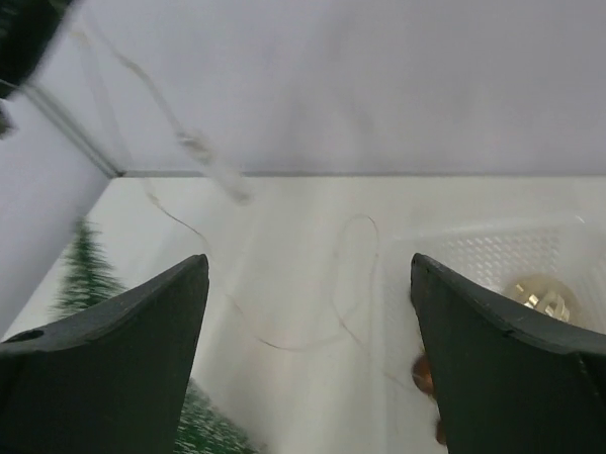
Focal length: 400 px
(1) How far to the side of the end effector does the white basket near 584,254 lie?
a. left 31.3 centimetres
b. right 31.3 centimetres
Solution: b. right 31.3 centimetres
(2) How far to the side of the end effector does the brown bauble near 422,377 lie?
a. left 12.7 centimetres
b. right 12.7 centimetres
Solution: b. right 12.7 centimetres
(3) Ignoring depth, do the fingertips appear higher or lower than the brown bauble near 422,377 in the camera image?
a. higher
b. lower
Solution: a. higher
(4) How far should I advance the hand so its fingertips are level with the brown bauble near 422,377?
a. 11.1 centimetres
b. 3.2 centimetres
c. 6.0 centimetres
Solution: c. 6.0 centimetres
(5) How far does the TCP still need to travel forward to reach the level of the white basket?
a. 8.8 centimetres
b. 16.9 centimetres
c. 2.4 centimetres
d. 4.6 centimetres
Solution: b. 16.9 centimetres
